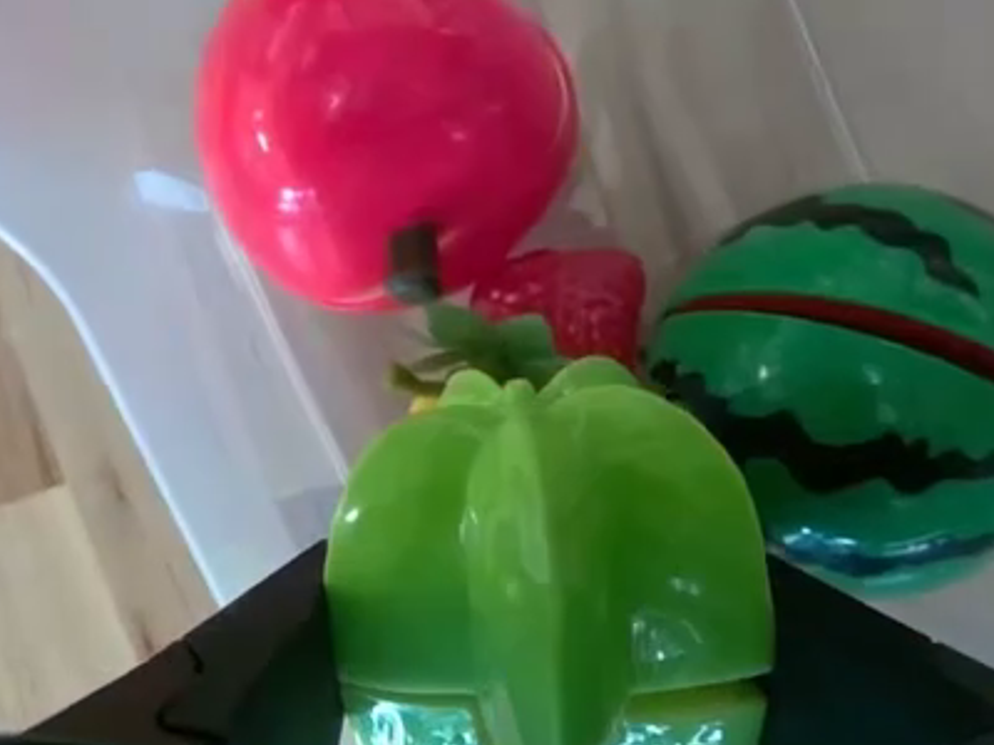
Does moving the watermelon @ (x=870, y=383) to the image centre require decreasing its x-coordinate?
yes
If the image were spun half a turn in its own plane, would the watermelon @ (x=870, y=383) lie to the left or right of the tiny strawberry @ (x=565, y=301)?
left
